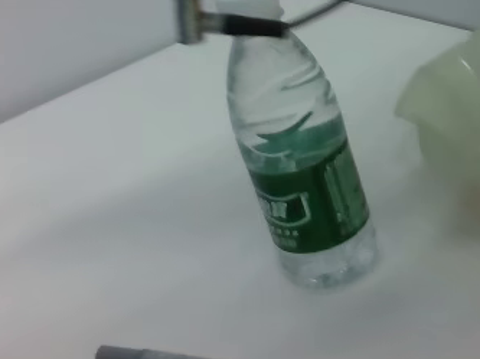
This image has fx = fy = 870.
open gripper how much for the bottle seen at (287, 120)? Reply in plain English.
Roughly 57 millimetres.

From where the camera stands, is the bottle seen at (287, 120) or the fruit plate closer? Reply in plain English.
The bottle, it seems.

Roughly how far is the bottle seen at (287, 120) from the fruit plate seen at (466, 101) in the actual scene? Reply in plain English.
About 181 millimetres.

